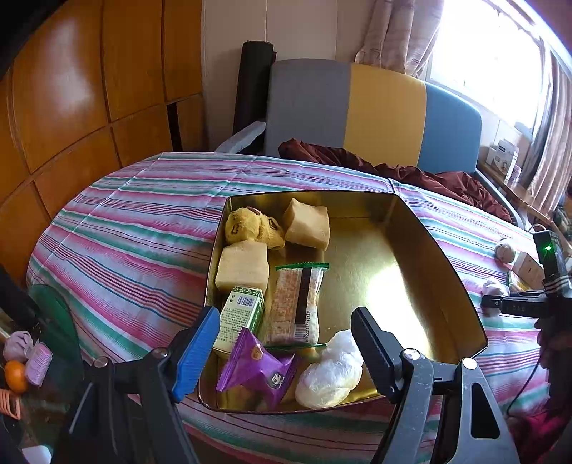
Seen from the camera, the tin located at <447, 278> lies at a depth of 9 in.
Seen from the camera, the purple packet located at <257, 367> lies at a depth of 6 in.
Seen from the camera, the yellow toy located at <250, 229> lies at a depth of 10 in.
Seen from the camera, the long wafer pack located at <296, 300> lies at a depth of 8 in.
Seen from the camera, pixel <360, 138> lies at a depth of 34 in.
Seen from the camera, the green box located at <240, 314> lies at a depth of 8 in.
